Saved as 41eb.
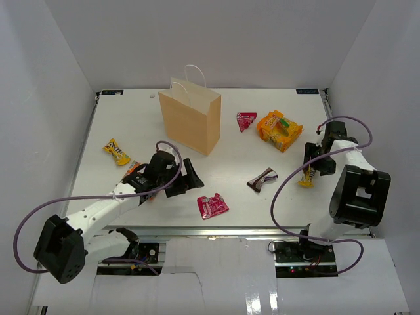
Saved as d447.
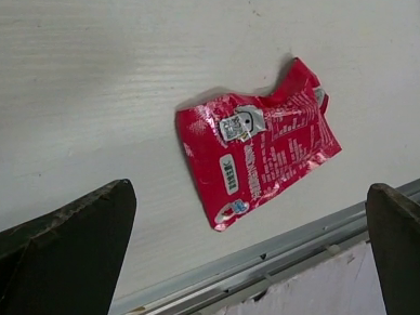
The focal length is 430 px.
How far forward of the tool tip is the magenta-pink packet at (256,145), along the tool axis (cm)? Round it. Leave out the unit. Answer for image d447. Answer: 8
